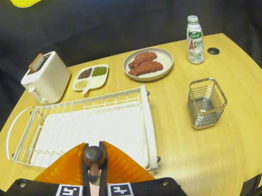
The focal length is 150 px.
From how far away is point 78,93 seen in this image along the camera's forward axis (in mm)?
586

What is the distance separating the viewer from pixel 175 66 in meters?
0.56

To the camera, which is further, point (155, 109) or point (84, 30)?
point (84, 30)

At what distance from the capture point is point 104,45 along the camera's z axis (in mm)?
697

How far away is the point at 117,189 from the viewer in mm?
72

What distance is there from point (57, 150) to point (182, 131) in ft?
1.14

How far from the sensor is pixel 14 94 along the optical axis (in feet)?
2.90

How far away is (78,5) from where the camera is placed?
1.728 feet

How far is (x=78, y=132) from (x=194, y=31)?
515 millimetres

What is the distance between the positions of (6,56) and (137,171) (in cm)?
99.4

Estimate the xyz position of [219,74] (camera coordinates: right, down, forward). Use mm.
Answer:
(308, -79, 459)

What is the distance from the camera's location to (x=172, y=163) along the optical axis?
1.016 ft

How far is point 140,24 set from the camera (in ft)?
2.07

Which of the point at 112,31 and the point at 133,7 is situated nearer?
the point at 133,7

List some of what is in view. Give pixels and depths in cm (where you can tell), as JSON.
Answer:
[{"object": "small divided dish", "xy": [91, 77], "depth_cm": 61.8}, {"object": "white wire dish rack", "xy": [91, 124]}, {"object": "metal wire basket", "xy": [206, 105]}, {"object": "white toaster", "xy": [47, 78], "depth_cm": 50.3}, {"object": "wooden table", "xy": [236, 147]}, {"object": "orange plate", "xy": [68, 172], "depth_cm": 9.0}]

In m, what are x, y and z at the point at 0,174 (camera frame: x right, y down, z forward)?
(-0.445, 0.354, 0.342)

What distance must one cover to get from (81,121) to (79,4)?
0.56m

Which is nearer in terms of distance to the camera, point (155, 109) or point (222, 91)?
point (222, 91)
